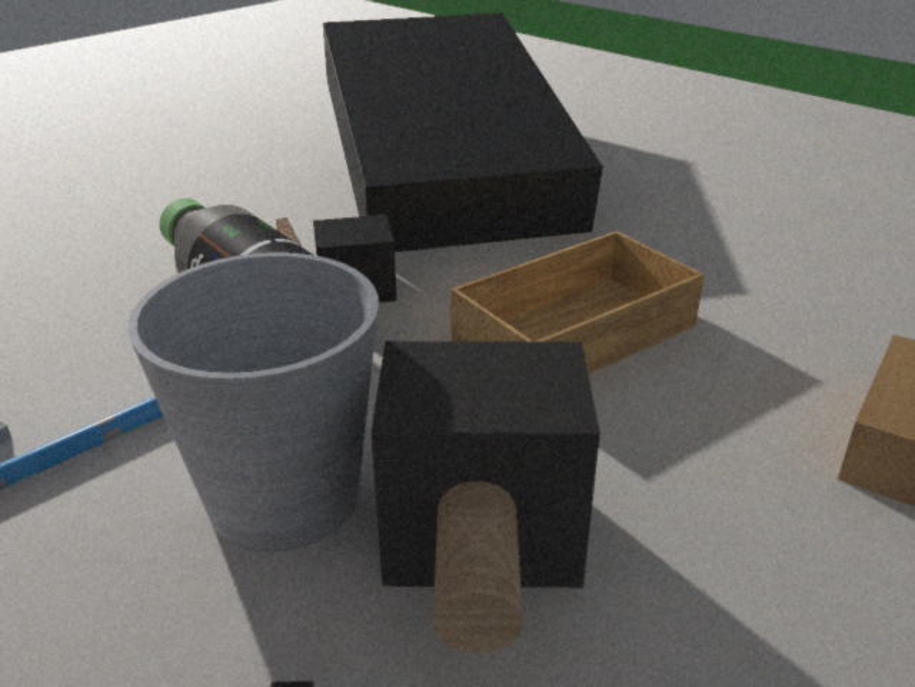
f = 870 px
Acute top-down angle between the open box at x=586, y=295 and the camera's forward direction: 55 degrees
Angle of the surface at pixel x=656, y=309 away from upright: 0 degrees
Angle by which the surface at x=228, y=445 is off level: 82 degrees
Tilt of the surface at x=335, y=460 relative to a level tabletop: 82 degrees
